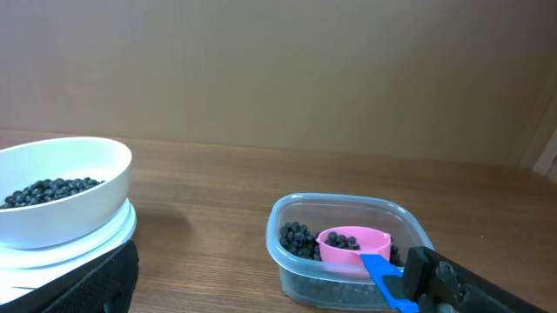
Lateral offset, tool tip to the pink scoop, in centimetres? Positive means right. +10.8
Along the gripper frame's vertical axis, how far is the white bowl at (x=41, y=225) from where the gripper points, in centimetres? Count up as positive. -9.3
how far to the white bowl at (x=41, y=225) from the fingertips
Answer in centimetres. 27.0
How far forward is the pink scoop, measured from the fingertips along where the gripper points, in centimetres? 17.9
